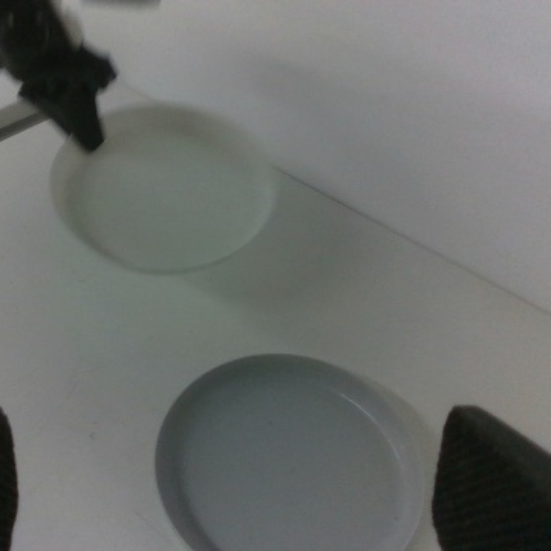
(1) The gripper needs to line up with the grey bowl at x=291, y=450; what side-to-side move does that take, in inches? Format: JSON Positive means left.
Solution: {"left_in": -2.6}
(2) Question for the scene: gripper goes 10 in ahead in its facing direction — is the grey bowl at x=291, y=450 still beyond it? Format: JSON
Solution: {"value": true}
